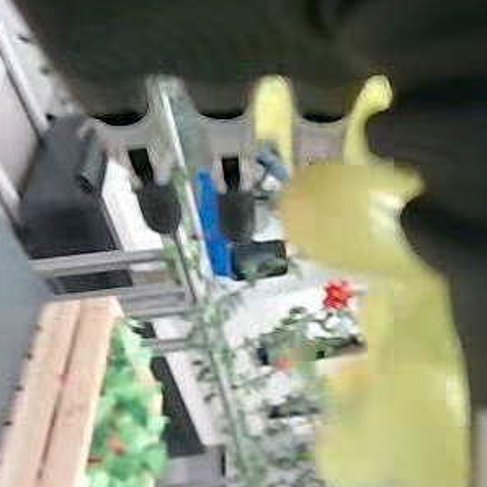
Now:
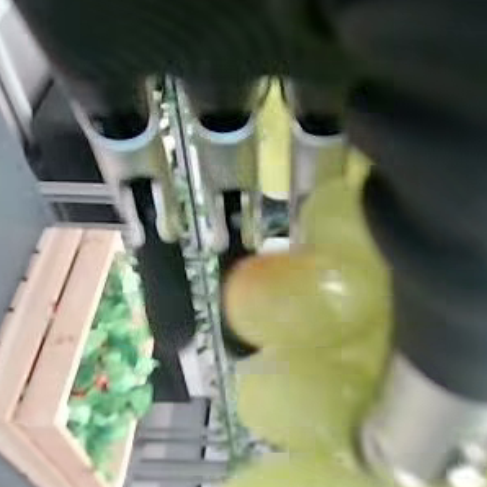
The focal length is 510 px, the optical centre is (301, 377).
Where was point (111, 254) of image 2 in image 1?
[111, 319]
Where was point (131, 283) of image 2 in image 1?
[133, 345]
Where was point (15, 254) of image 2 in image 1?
[18, 334]
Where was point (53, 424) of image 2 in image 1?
out of view
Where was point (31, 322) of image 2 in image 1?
[41, 398]
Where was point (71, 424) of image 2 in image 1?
out of view
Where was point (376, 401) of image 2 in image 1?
moved
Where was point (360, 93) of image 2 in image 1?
moved
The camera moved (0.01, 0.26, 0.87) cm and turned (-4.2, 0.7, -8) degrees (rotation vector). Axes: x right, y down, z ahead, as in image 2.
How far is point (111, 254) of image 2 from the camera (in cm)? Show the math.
Match in image 1: (111, 319)
Lens distortion: small
Corrected for the turn = (111, 319) rotated by (4.2, -0.7, 8) degrees = (114, 254)
Disparity in x = 114 - 111 = 3 px, too small to triangulate
Depth ≈ 76.2 cm
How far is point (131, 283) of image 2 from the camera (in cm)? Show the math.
Match in image 1: (133, 345)
Lens distortion: small
Corrected for the turn = (133, 345) rotated by (4.2, -0.7, 8) degrees = (133, 283)
Disparity in x = 133 - 131 = 2 px, too small to triangulate
Depth ≈ 83.5 cm
